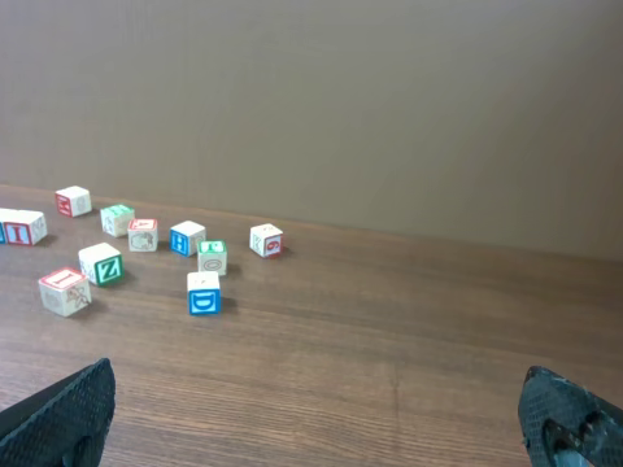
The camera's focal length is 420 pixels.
which is nearer, point (591, 262) or point (388, 428)
Answer in a sentence.
Of point (591, 262) and point (388, 428), the lower depth value goes to point (388, 428).
how far is it the pale wall @ (322, 105) to point (397, 433)
(Unit: cm) Tell me briefly.
Straight-line distance, the pale wall @ (322, 105) to point (397, 433): 40.9 cm.
What's the distance to point (367, 60) from the camera position in cm? Answer in a sentence.
The photo places point (367, 60) at a depth of 53.0 cm.
What's the camera's distance to the pale wall @ (322, 105) in cm? Answer in a sentence.
The distance from the camera to the pale wall @ (322, 105) comes out to 55.9 cm.
Can you tell me whether point (588, 228) or point (397, 433) is closer to the camera? Answer in a sentence.
When point (588, 228) and point (397, 433) are compared by distance to the camera, the closer is point (397, 433).
Can you tell how far point (42, 347) is from the camera in cm? Answer in a sentence.
Along the camera's viewing axis, point (42, 347) is 34.8 cm out.
